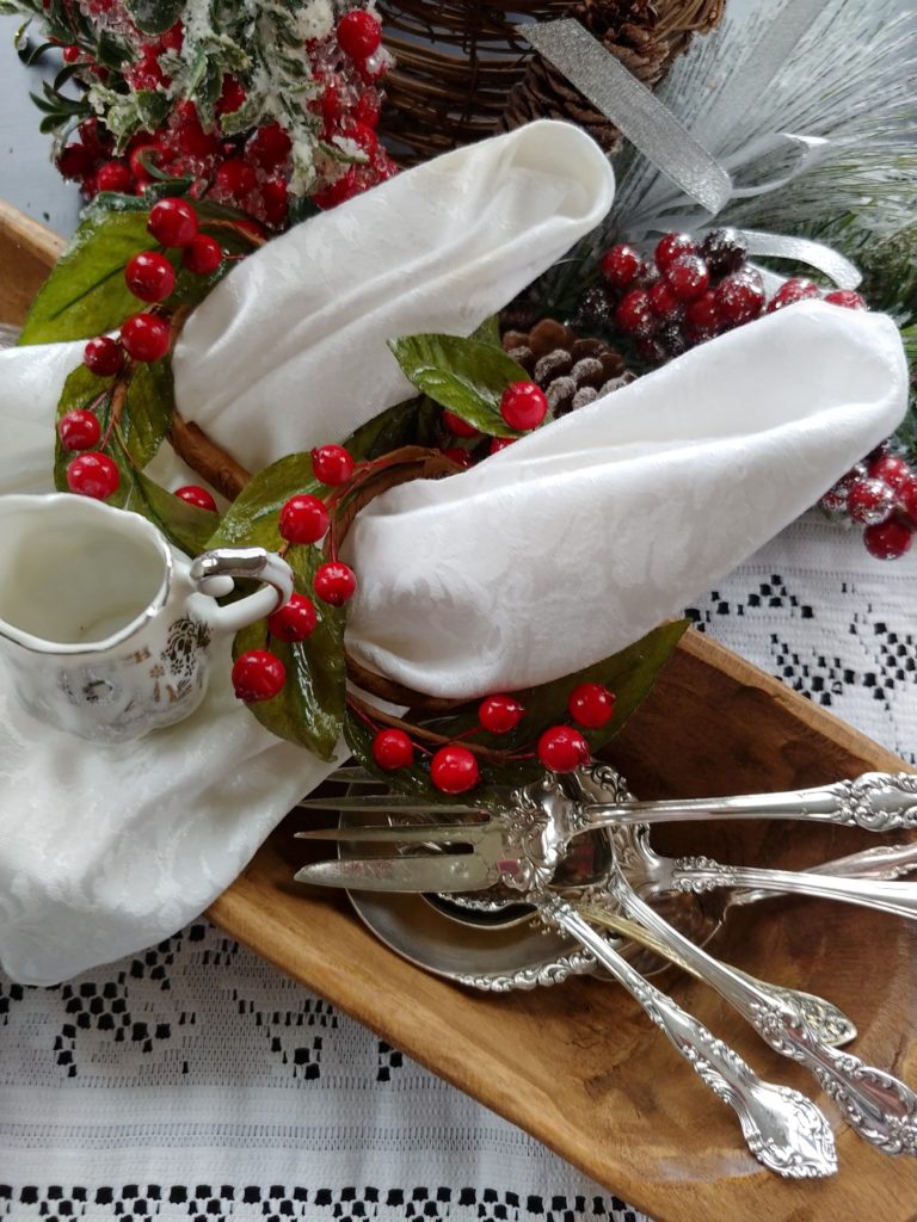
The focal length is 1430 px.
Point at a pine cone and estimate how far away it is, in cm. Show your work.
Pixel: (566, 364)
Endpoints: (503, 338), (625, 386)
Apparent size = sqrt((625 - 503)^2 + (386 - 338)^2) = 131 px
Physical size: about 4.7 cm
Distance = focal length * physical size / apparent size = 1430 * 4.7 / 131 = 51.3 cm
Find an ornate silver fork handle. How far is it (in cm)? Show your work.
Pixel: (719, 1066)
Endpoints: (533, 898), (831, 1173)
Apparent size = sqrt((831 - 533)^2 + (1173 - 898)^2) = 405 px
Physical size: about 11.6 cm
Distance = focal length * physical size / apparent size = 1430 * 11.6 / 405 = 41.0 cm
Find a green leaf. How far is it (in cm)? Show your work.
Pixel: (461, 376)
Endpoints: (391, 340), (519, 434)
Apparent size = sqrt((519 - 391)^2 + (434 - 340)^2) = 159 px
Physical size: about 4.7 cm
Distance = focal length * physical size / apparent size = 1430 * 4.7 / 159 = 42.3 cm
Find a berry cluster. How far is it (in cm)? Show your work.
Pixel: (136, 350)
Endpoints: (87, 494), (185, 201)
Apparent size = sqrt((185 - 87)^2 + (494 - 201)^2) = 309 px
Physical size: about 9.1 cm
Distance = focal length * physical size / apparent size = 1430 * 9.1 / 309 = 42.1 cm
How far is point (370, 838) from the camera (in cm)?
44.7
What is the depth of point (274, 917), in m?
0.423
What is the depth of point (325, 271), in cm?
42.9
